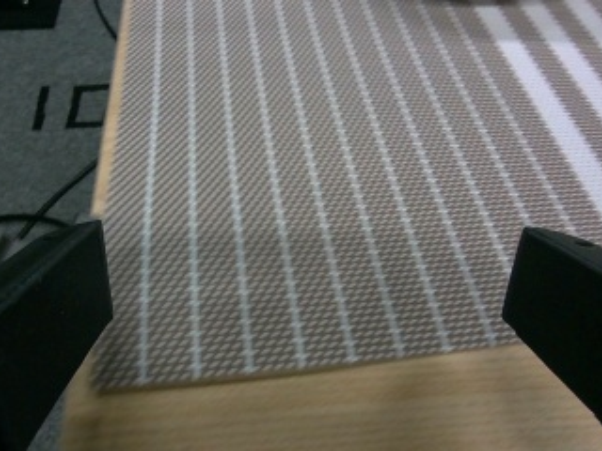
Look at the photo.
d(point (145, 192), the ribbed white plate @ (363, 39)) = not visible
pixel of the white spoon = white spoon not visible
